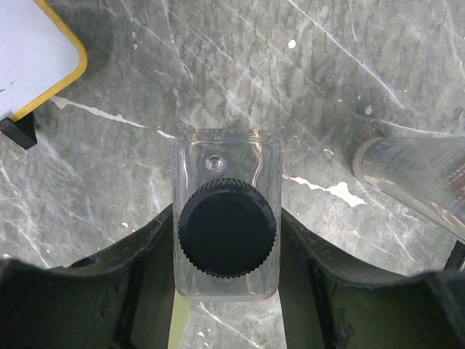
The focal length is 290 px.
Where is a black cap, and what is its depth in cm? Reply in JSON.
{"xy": [227, 232], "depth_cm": 10.5}
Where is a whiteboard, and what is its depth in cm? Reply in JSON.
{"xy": [42, 57], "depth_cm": 23.2}
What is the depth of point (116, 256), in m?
0.081
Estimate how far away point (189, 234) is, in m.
0.104
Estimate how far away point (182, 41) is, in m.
0.262
